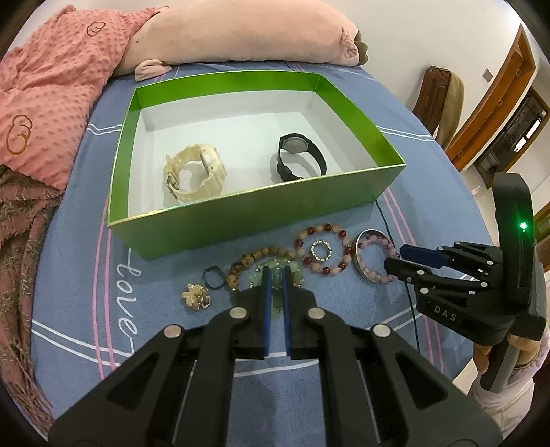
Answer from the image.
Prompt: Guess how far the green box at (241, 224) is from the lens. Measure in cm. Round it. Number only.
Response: 17

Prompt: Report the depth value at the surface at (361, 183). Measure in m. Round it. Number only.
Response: 0.19

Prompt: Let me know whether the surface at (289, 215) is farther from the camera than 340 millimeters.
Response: No

